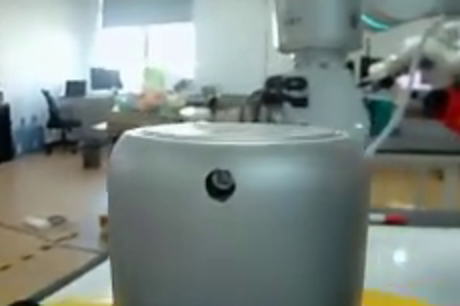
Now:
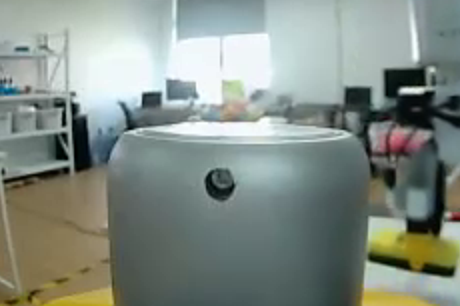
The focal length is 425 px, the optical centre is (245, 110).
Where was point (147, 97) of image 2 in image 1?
[70, 85]
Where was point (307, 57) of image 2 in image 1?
[233, 47]
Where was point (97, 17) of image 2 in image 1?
[22, 2]
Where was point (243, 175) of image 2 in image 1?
moved
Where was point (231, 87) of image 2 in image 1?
[152, 76]
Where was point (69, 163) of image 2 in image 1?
out of view
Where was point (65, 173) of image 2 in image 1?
out of view
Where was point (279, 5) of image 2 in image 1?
out of view
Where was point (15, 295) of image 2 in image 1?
out of view
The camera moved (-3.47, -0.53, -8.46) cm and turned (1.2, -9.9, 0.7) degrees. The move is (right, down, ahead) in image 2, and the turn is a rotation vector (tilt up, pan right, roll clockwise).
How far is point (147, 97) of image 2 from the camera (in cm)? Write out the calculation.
Same point in image 1: (70, 85)
Lens distortion: too large to triangulate
Depth ≈ 595.7 cm
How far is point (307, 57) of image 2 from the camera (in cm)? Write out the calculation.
Same point in image 1: (233, 47)
Lens distortion: small
Corrected for the turn = (233, 47) rotated by (-1.2, 9.9, -0.7) degrees = (306, 55)
Parallax in y = 55 - 57 = -2 px, too small to triangulate
Depth ≈ 535.7 cm
